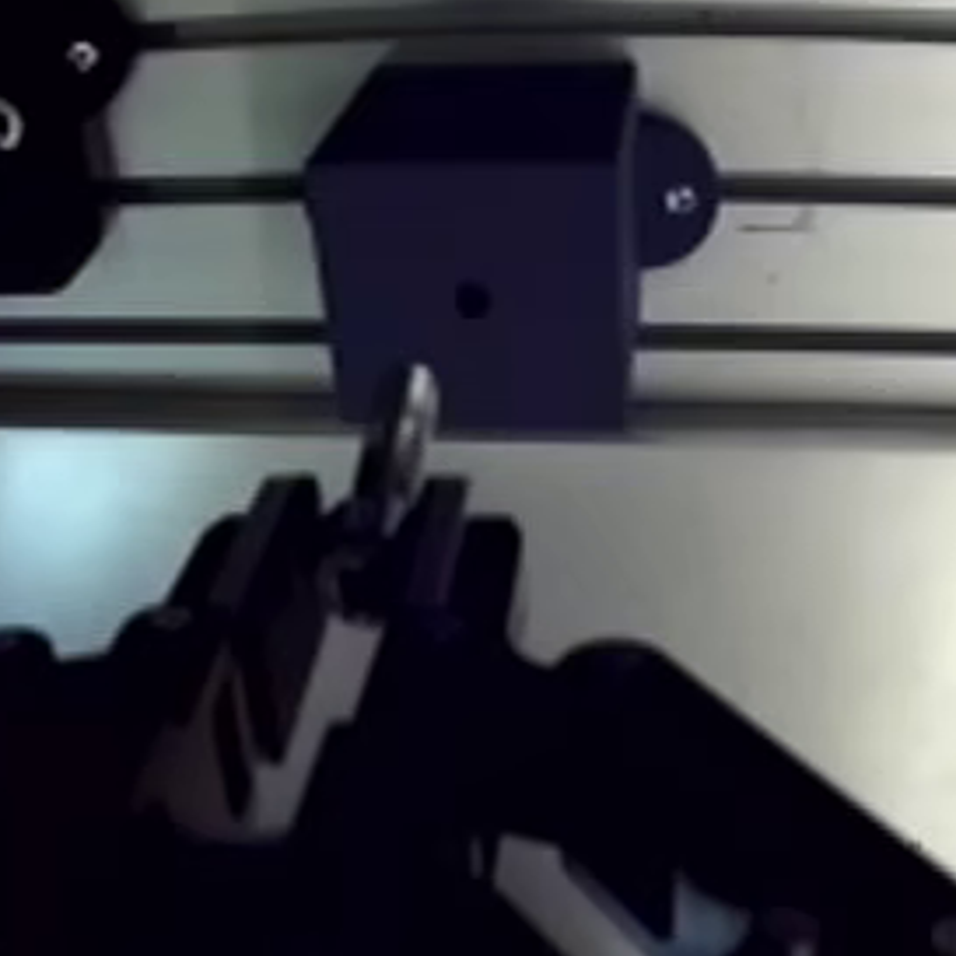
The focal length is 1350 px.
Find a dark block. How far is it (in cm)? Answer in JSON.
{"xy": [470, 162], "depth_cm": 30.7}
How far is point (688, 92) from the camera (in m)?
0.364
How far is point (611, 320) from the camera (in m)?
0.324
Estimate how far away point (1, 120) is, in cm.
37.6
